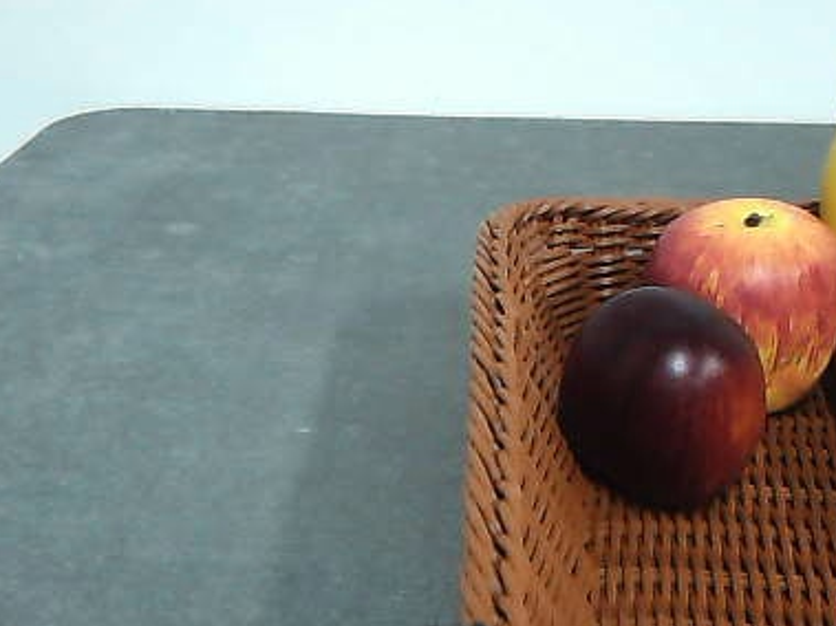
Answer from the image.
Operator: Determine whether the dark red-purple fruit is wider than 0.1 metres. Return JSON.
Robot: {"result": false}
Operator: How far is the apple @ (762, 258) to the dark red-purple fruit @ (665, 380), in meters? Return JSON.
Robot: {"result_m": 0.071}
